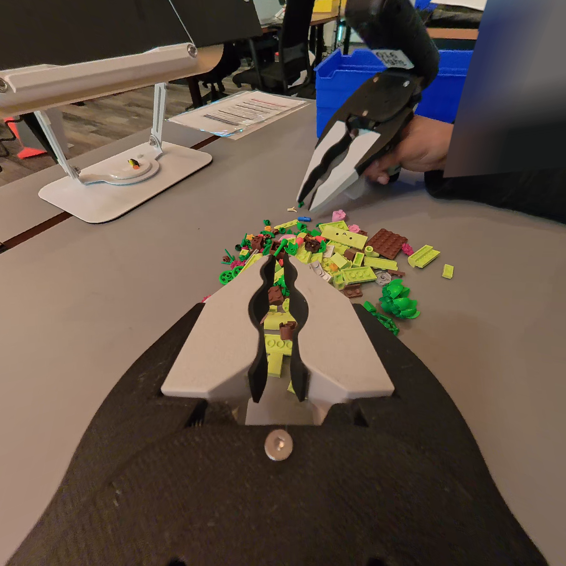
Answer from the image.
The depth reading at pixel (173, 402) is 0.062 metres.
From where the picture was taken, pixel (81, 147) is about 2.209 metres away.
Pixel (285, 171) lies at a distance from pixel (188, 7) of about 0.211 metres.
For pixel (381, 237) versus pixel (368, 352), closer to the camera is pixel (368, 352).
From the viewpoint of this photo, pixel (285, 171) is 0.382 metres away.
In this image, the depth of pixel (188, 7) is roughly 0.279 metres.
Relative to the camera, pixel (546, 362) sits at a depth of 0.182 metres.
